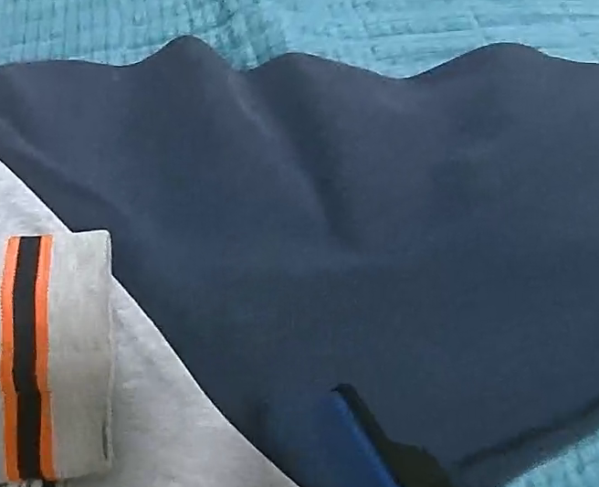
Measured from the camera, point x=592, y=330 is 18.4 centimetres away.
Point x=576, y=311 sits 18.8 centimetres from the camera.
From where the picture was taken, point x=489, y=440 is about 16.5 centimetres away.
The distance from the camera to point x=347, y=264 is 19.3 centimetres.
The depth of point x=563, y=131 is 23.1 centimetres.
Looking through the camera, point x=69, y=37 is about 25.1 centimetres away.
